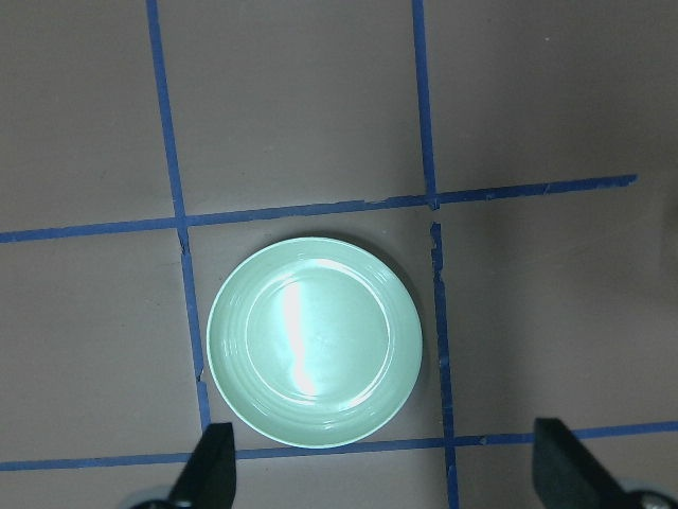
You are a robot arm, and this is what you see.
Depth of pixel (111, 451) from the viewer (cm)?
The range from the camera to pixel (111, 451) is 51.0cm.

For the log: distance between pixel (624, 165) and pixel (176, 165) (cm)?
In the real scene, pixel (624, 165) and pixel (176, 165) are separated by 42.0cm, point to point.

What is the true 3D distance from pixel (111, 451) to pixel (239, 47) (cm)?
The direct distance between pixel (111, 451) and pixel (239, 47) works out to 42.7cm.

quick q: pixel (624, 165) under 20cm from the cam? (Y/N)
N.

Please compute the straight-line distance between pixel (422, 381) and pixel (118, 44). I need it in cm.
The real-world distance between pixel (422, 381) and pixel (118, 44) is approximately 43.5cm.

